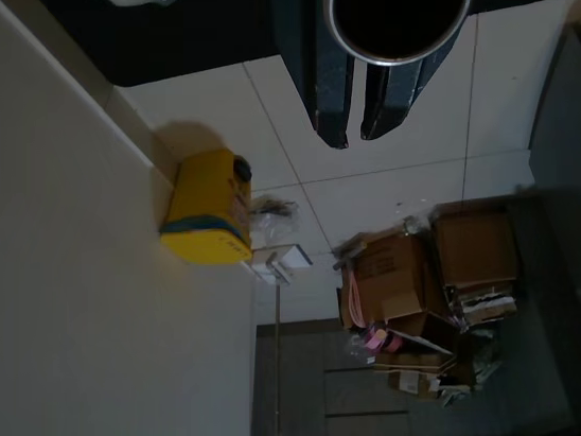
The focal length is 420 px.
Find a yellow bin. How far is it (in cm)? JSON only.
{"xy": [205, 228], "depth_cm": 106.7}
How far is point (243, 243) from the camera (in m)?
1.130
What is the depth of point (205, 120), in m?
1.126
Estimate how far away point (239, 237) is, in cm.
111.3
